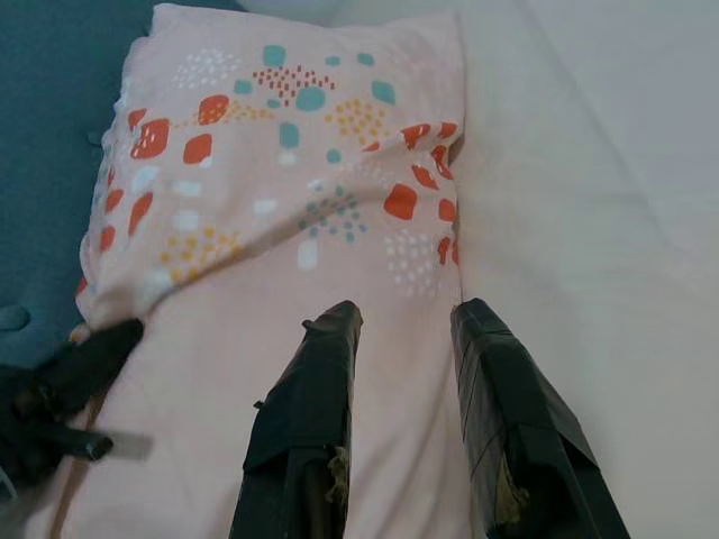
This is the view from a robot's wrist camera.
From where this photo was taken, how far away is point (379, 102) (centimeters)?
42.8
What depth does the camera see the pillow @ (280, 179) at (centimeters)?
35.7
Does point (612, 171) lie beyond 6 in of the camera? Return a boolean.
True
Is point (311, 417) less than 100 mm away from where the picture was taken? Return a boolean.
True
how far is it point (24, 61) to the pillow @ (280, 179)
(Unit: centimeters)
35.0
